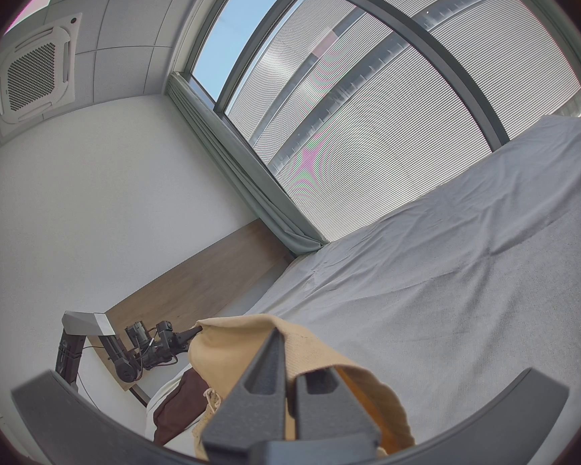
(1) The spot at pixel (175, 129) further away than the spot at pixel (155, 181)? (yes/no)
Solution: Yes.
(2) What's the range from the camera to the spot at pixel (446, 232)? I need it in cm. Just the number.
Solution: 38.8
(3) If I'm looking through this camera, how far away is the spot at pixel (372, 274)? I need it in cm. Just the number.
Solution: 50.3
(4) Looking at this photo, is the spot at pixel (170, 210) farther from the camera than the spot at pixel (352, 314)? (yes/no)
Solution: Yes.
